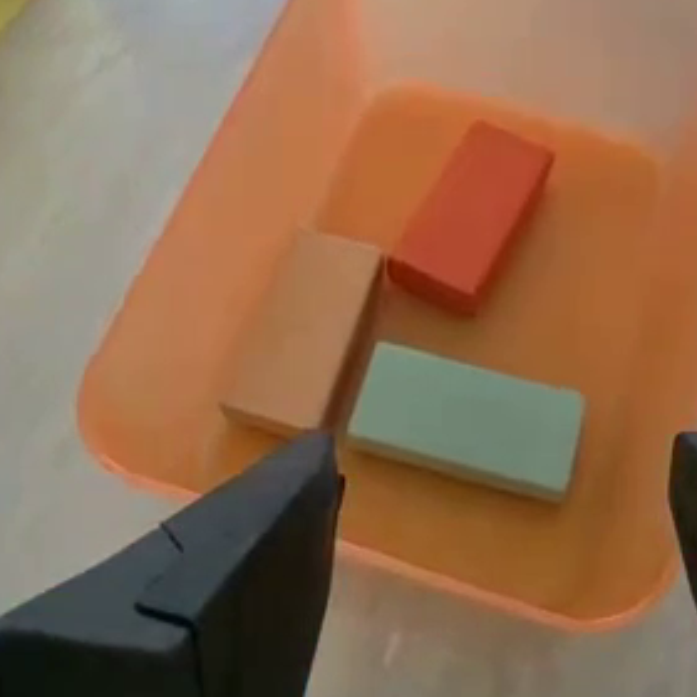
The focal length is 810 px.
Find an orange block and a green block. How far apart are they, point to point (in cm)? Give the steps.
Orange block: at (465, 226), depth ≈ 23.9 cm
Green block: at (460, 420), depth ≈ 21.6 cm
Difference in the image plane ≈ 5.5 cm
Depth difference = 23.9 - 21.6 = 2.3 cm
Total distance = √(difference in the image plane² + depth difference²) = √(5.5² + 2.3²) = 6.0 cm
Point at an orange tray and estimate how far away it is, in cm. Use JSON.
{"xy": [470, 16], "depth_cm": 25.4}
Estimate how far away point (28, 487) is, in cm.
22.6
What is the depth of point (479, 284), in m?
0.23
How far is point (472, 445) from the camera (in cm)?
21.4
